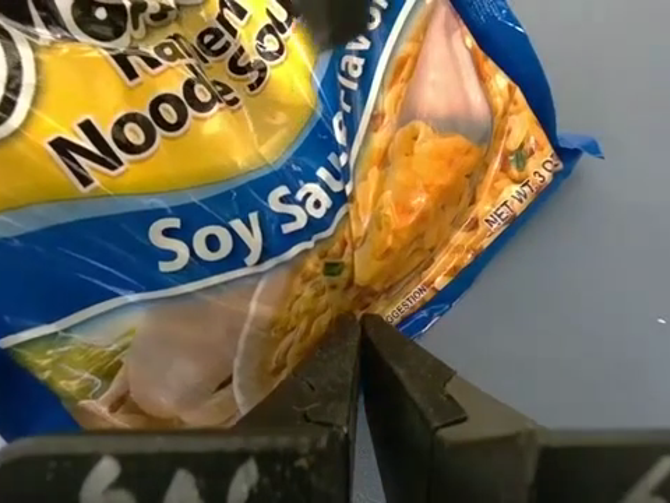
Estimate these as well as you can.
* **less depth (the surface at x=161, y=326 vs the surface at x=570, y=150):** surface at x=161, y=326
* **the surface at x=469, y=277-the surface at x=112, y=309 closer to camera:** surface at x=112, y=309
* **the surface at x=500, y=408 vs the surface at x=285, y=118 nearer camera:** surface at x=500, y=408
